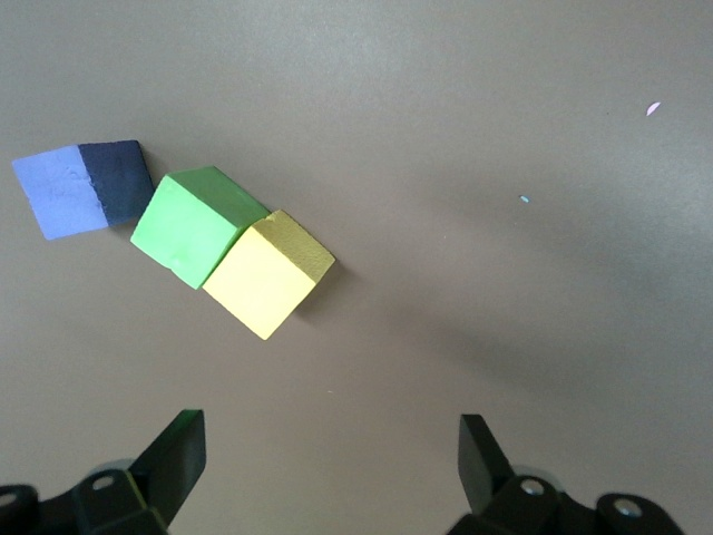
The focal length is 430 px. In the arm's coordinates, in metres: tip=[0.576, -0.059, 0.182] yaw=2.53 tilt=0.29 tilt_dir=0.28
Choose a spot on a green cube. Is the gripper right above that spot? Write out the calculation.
Green cube: pixel (196, 223)
Where the gripper would land: (390, 278)
Offset right in the picture ≈ -0.124 m
Offset up in the picture ≈ 0.053 m
Picture right, in the arm's axes = (cos(yaw), sin(yaw)) = (cos(2.53), sin(2.53)) = (-0.819, 0.574)
Picture up, in the arm's axes = (-sin(yaw), cos(yaw)) = (-0.574, -0.819)
Move = offset right × picture right + offset up × picture up = -0.124 × (-0.819, 0.574) + 0.053 × (-0.574, -0.819) = (0.071, -0.115) m
Target = tip + move = (0.576, -0.059) + (0.071, -0.115) = (0.647, -0.174) m
Distance to move = √(0.071² + (-0.115)²) = 0.135 m
Lined up (within 0.02 m)? 0.135 ≥ 0.02, so no
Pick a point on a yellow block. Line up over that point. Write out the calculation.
Yellow block: pixel (267, 274)
Where the gripper would land: (390, 278)
Offset right in the picture ≈ -0.076 m
Offset up in the picture ≈ 0.018 m
Picture right, in the arm's axes = (cos(yaw), sin(yaw)) = (cos(2.53), sin(2.53)) = (-0.819, 0.574)
Picture up, in the arm's axes = (-sin(yaw), cos(yaw)) = (-0.574, -0.819)
Move = offset right × picture right + offset up × picture up = -0.076 × (-0.819, 0.574) + 0.018 × (-0.574, -0.819) = (0.052, -0.058) m
Target = tip + move = (0.576, -0.059) + (0.052, -0.058) = (0.628, -0.117) m
Distance to move = √(0.052² + (-0.058)²) = 0.078 m
Lined up to begin with (within 0.02 m)? 0.078 ≥ 0.02, so no
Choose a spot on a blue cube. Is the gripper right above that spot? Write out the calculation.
Blue cube: pixel (84, 188)
Where the gripper would land: (390, 278)
Offset right in the picture ≈ -0.208 m
Offset up in the picture ≈ 0.075 m
Picture right, in the arm's axes = (cos(yaw), sin(yaw)) = (cos(2.53), sin(2.53)) = (-0.819, 0.574)
Picture up, in the arm's axes = (-sin(yaw), cos(yaw)) = (-0.574, -0.819)
Move = offset right × picture right + offset up × picture up = -0.208 × (-0.819, 0.574) + 0.075 × (-0.574, -0.819) = (0.127, -0.181) m
Target = tip + move = (0.576, -0.059) + (0.127, -0.181) = (0.703, -0.240) m
Distance to move = √(0.127² + (-0.181)²) = 0.221 m
Lined up (within 0.02 m)? 0.221 ≥ 0.02, so no
